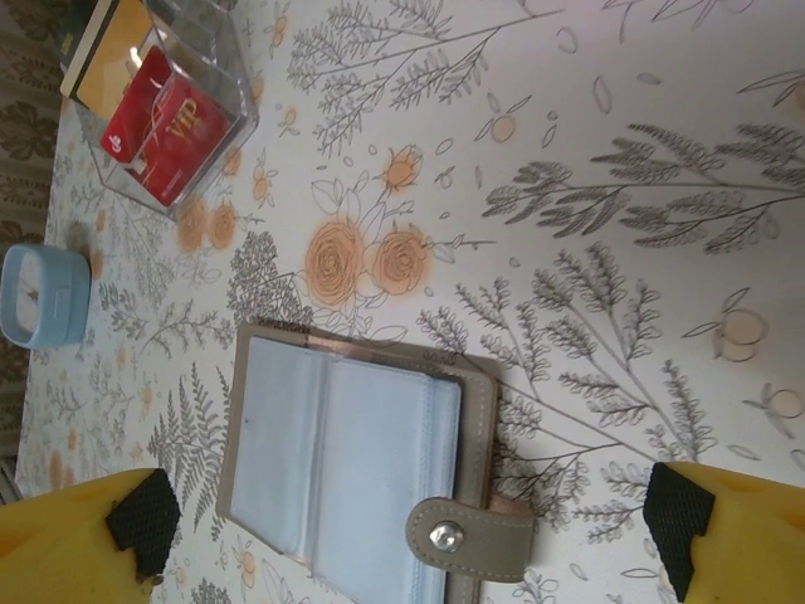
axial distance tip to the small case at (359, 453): 3 inches
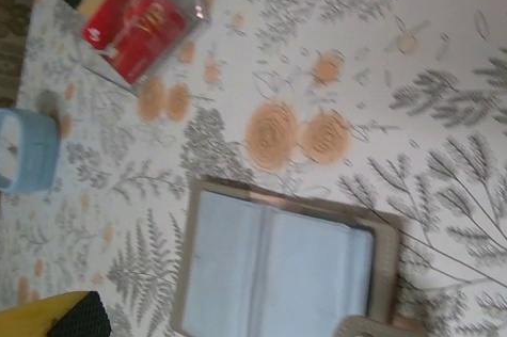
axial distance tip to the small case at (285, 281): 4 inches
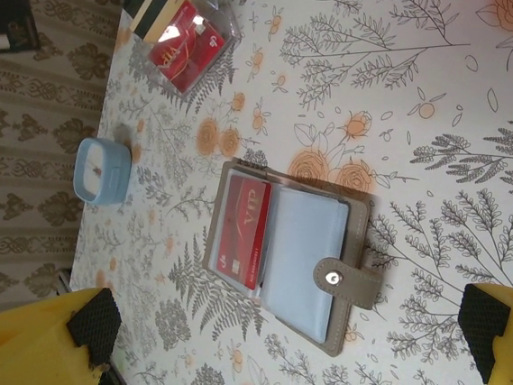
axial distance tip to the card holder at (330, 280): 4 inches
